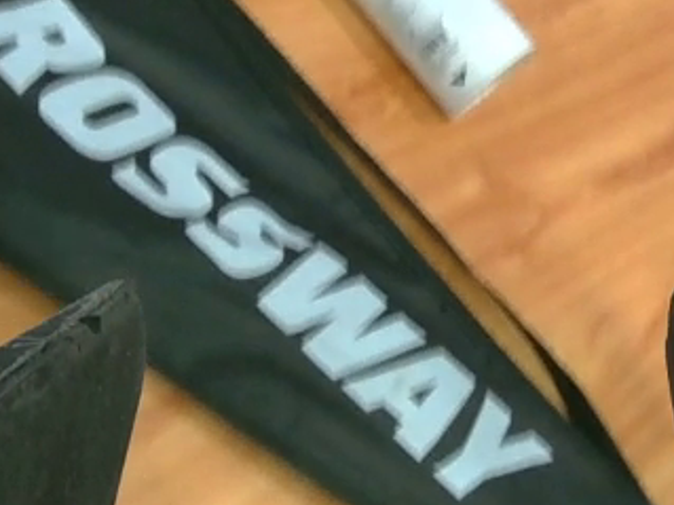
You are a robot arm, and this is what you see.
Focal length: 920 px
Say the depth of the spot at 256,210.
Options: 0.442 m | 0.877 m
Answer:
0.442 m
What distance is the spot at 271,288 from the camera at?
Options: 0.424 m | 0.142 m | 0.082 m | 0.245 m
Answer:
0.424 m
What is the direct line distance between the spot at 482,81 and the spot at 17,129?
Options: 0.243 m | 0.131 m
Answer:
0.243 m
For this image, determine the depth of the spot at 558,360.
Options: 1.887 m | 0.970 m | 0.499 m
Answer:
0.499 m
Is the spot at 605,195 nearer to the point the photo was taken from than the spot at 482,81?
Options: Yes | No
Answer:
No
